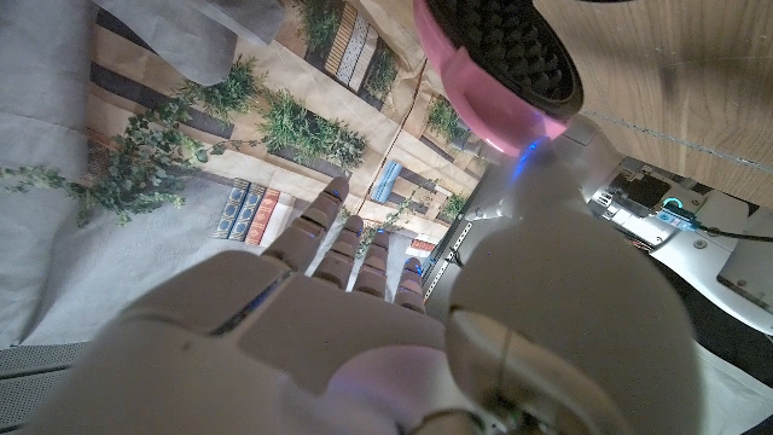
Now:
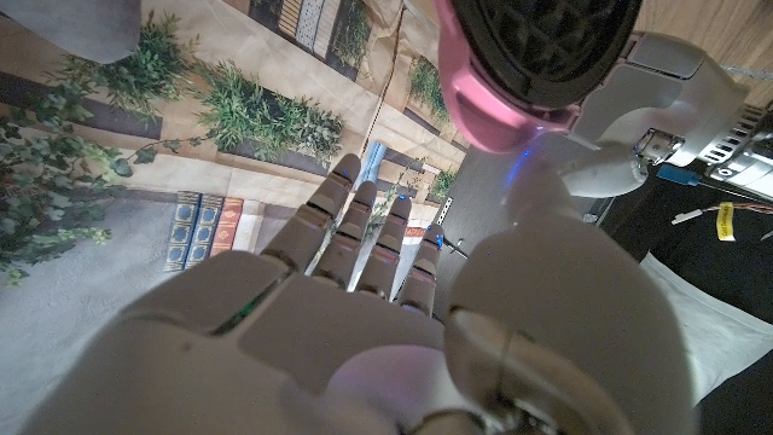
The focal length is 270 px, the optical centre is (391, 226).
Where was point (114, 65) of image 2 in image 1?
[211, 87]
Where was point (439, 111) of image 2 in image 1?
[454, 143]
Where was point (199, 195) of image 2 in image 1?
[249, 183]
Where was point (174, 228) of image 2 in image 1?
[227, 205]
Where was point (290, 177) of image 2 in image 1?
[318, 179]
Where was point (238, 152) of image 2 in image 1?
[282, 155]
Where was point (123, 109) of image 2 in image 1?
[211, 116]
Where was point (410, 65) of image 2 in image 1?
[429, 102]
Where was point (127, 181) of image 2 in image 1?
[203, 166]
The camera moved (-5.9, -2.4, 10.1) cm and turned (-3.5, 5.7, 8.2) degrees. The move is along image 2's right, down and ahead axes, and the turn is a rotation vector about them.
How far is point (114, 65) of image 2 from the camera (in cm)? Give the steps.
Same point in image 1: (211, 87)
Lens distortion: small, but non-square pixels can throw off triangulation
Depth by eye ≈ 31.3 cm
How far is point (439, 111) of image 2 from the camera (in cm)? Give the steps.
Same point in image 1: (454, 143)
Lens distortion: small, but non-square pixels can throw off triangulation
Depth by eye ≈ 73.7 cm
